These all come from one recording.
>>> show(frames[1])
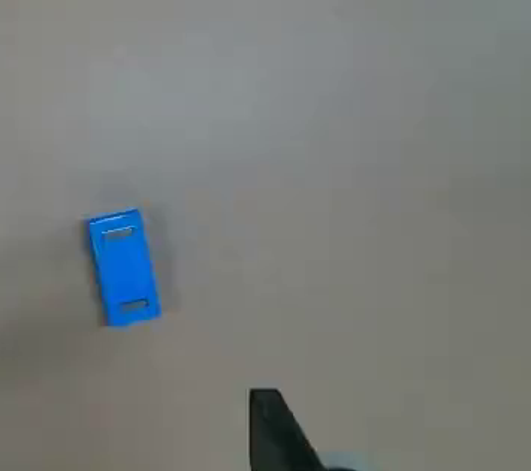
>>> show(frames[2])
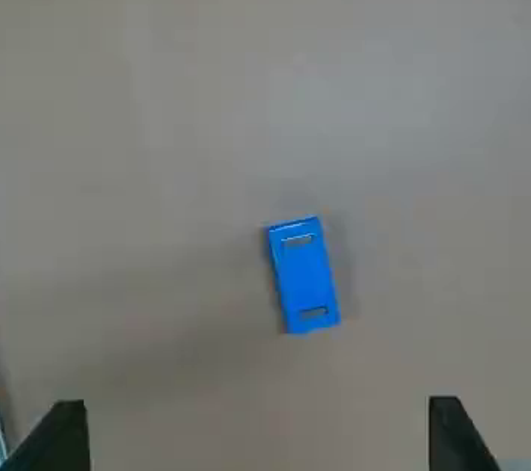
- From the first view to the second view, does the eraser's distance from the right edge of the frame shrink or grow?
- Shrink.
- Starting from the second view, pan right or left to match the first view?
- Right.
